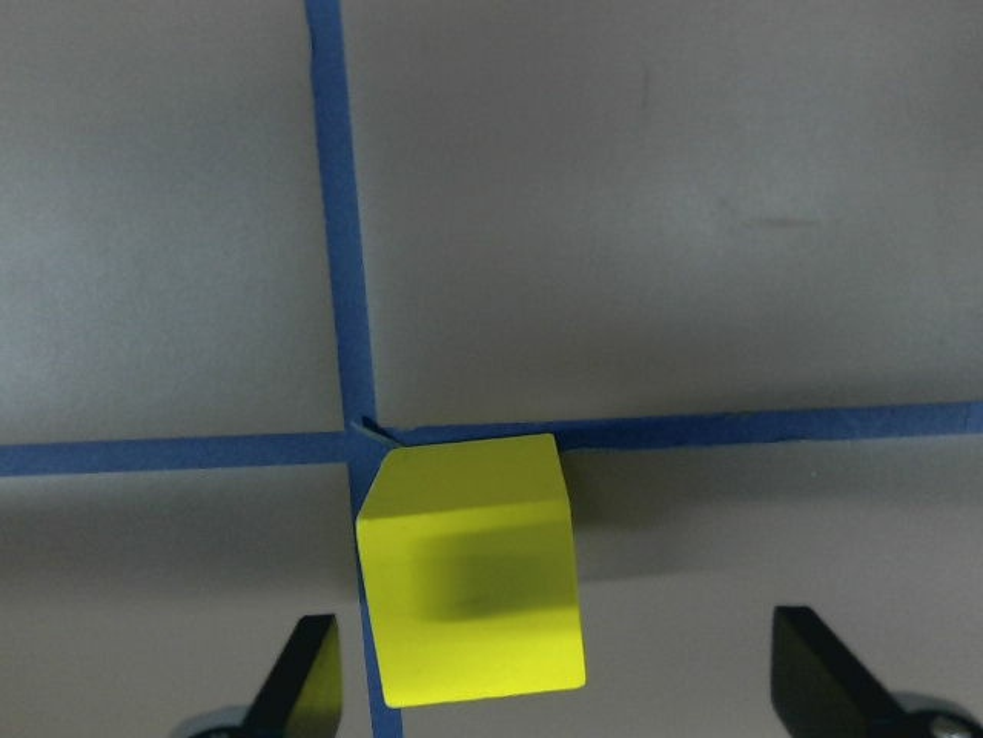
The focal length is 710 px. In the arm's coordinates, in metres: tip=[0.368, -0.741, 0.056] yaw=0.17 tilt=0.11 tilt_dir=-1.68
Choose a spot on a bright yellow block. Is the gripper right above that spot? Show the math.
Bright yellow block: at (466, 531)
Where the gripper would land: (550, 621)
Error right in the picture ≈ -0.019 m
Error up in the picture ≈ 0.021 m
Picture right, in the arm's axes = (cos(yaw), sin(yaw)) = (cos(0.17), sin(0.17)) = (0.986, 0.169)
Picture up, in the arm's axes = (-sin(yaw), cos(yaw)) = (-0.169, 0.986)
Move = error right × picture right + error up × picture up = -0.019 × (0.986, 0.169) + 0.021 × (-0.169, 0.986) = (-0.022, 0.017) m
Goal = tip + move = (0.368, -0.741) + (-0.022, 0.017) = (0.346, -0.724) m
Length of the move = √((-0.022)² + 0.017²) = 0.028 m
Lined up (within 0.02 m)? 0.028 ≥ 0.02, so no
